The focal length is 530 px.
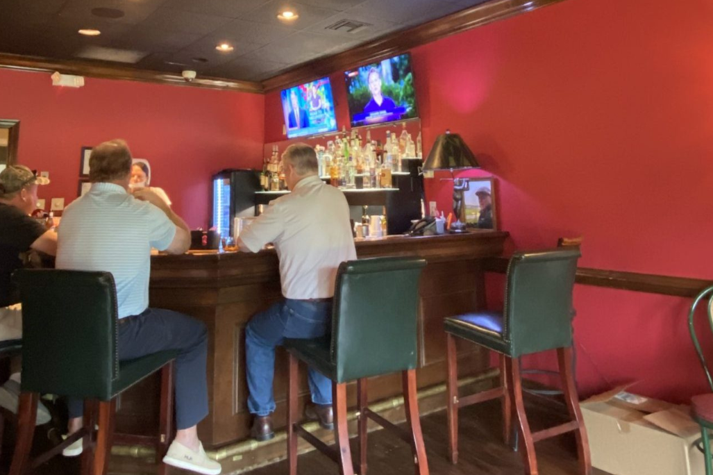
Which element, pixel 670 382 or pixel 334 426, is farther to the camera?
pixel 670 382

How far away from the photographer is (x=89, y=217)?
2.08 metres

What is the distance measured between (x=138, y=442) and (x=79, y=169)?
390cm

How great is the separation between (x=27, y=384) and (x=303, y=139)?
4.28 m

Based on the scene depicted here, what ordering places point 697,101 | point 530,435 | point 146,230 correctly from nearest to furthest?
point 146,230
point 530,435
point 697,101

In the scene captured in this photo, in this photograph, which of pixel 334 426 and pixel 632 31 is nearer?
pixel 334 426

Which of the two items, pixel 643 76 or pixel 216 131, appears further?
pixel 216 131

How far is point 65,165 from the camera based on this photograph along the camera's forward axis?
5.19m

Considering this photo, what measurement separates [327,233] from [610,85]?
2.20 meters

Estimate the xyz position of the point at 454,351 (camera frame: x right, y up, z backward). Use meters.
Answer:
(0.52, -0.62, -3.01)

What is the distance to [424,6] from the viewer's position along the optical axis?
159 inches

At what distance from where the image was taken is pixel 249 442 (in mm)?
2775

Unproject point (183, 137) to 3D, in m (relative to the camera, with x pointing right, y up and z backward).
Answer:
(-2.04, 1.17, -5.94)

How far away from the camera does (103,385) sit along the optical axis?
6.09 feet

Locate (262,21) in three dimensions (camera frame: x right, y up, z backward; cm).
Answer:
(-78, 177, -419)

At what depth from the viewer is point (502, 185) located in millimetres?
4086

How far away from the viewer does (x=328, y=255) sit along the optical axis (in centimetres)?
250

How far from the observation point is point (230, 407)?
8.93ft

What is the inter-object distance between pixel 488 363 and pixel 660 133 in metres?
1.97

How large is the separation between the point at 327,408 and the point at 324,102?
341 centimetres

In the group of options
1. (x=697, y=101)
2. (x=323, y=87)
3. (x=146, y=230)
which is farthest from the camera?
(x=323, y=87)

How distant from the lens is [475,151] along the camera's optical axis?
4.24 meters

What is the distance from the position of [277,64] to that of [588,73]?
319cm
